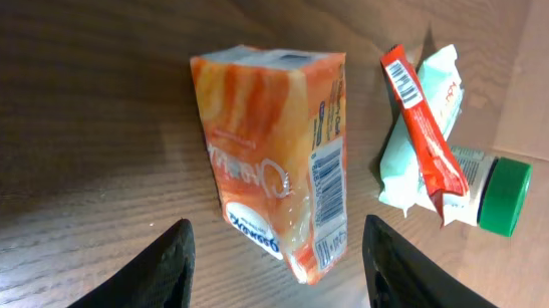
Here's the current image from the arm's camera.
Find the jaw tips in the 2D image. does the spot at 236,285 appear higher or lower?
lower
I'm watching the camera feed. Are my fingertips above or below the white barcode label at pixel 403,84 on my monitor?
below
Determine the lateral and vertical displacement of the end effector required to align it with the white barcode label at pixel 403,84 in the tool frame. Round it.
right 4 in and up 0 in
